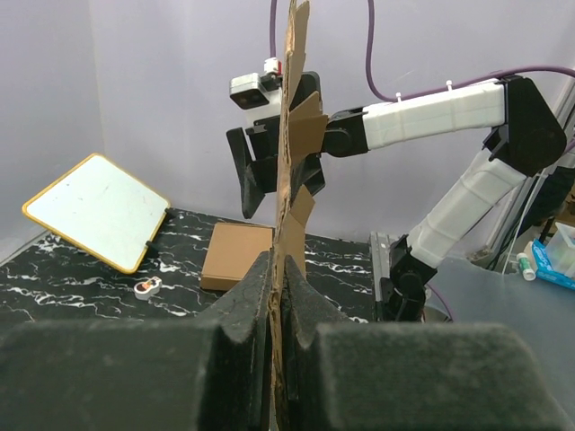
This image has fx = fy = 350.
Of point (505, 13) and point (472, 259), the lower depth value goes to point (505, 13).
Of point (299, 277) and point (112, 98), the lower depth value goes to point (299, 277).
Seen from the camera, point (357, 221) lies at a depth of 91.2 cm.
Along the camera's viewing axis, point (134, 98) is 86.6 cm out.
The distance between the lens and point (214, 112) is 84.4 cm.
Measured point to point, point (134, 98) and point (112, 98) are 6.1 cm apart.
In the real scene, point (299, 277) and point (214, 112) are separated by 79.7 cm, point to point.
